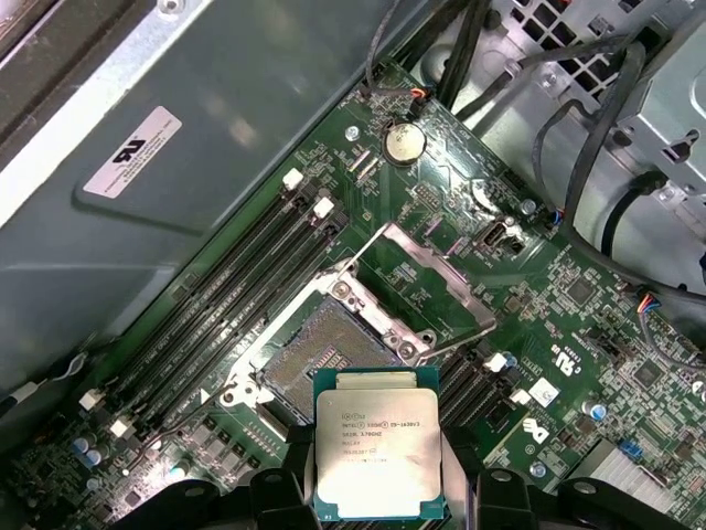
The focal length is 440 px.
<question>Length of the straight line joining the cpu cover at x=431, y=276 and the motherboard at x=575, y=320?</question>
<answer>8.1 centimeters</answer>
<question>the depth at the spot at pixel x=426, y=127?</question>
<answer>23.0 centimeters</answer>
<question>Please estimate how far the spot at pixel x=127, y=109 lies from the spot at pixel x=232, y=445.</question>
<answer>18.2 centimeters</answer>
